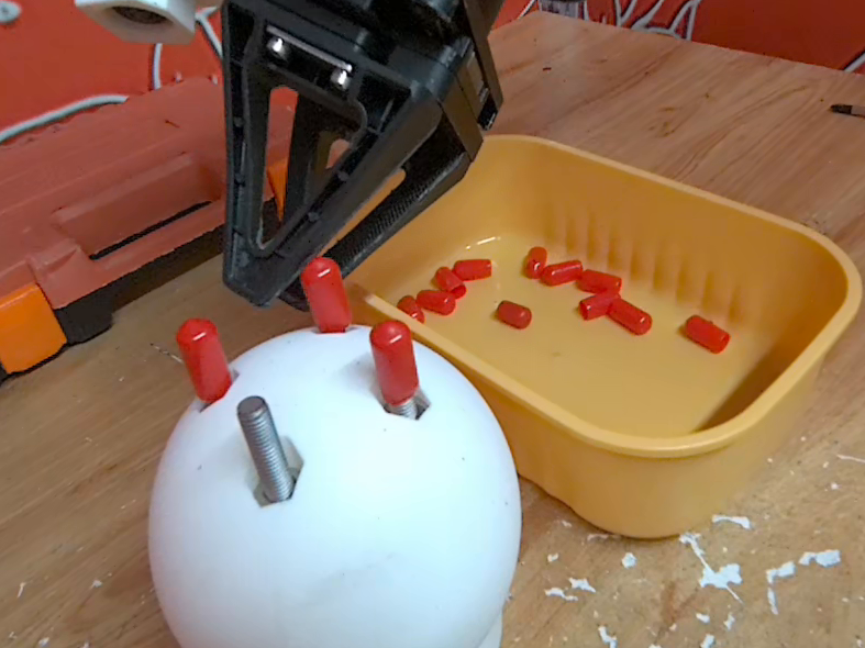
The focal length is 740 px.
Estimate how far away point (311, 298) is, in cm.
22.5
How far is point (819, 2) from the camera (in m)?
0.71
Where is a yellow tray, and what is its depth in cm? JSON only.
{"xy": [794, 384], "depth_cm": 26.6}
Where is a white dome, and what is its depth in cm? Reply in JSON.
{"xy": [337, 599], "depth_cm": 18.7}
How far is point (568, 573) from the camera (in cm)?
29.2
